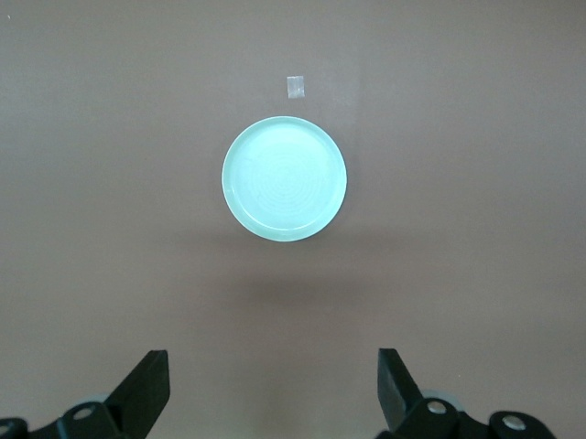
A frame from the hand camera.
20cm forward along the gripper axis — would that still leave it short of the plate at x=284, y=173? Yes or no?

yes

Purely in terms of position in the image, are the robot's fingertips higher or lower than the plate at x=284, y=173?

lower

